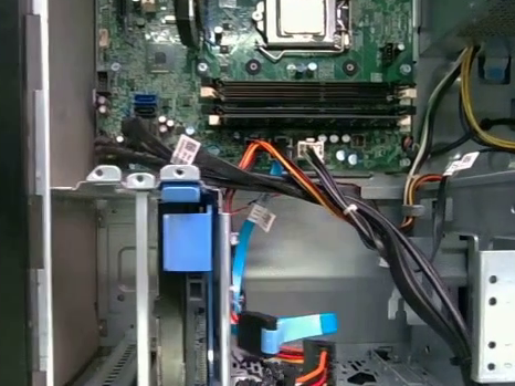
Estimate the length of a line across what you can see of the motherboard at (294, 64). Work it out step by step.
Physical size: about 24.4 cm
Opposite edges: (97, 64), (413, 64)
Apparent size = 413 - 97 = 316 px
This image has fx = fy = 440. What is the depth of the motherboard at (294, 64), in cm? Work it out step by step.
Distance = focal length * physical size / apparent size = 440 * 24.4 / 316 = 34.0 cm
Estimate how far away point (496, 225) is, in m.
0.237
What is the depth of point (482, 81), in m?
0.349
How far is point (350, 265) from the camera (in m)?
0.359
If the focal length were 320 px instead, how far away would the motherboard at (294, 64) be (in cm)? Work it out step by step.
Distance = focal length * physical size / apparent size = 320 * 24.4 / 316 = 24.7 cm
